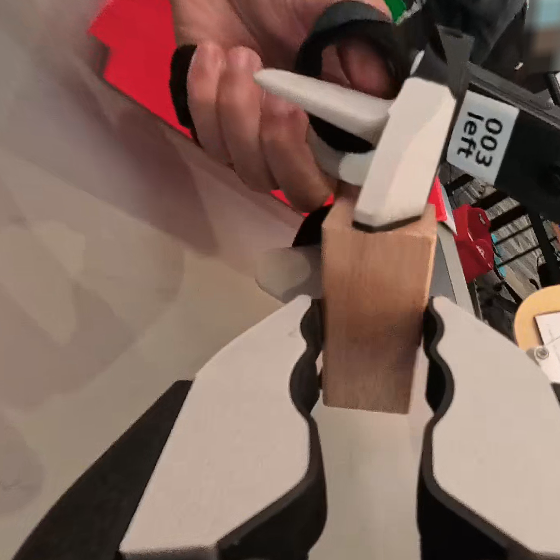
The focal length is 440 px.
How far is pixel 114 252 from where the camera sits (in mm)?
284

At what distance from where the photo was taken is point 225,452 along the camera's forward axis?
7.7 cm

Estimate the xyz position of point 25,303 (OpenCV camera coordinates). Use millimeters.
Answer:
(-114, 14, 239)

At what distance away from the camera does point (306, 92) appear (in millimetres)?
136

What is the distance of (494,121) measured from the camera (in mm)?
210

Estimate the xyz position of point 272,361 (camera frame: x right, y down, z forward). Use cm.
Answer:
(-0.1, 1.9, 10.0)

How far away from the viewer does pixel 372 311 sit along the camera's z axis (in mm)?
118

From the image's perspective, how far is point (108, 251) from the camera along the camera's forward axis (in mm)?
282

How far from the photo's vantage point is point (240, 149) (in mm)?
212

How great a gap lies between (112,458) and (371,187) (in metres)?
0.079

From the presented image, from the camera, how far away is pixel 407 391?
12.7cm

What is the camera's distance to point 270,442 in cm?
7.8

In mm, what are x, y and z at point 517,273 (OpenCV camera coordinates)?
(2299, -68, 3888)
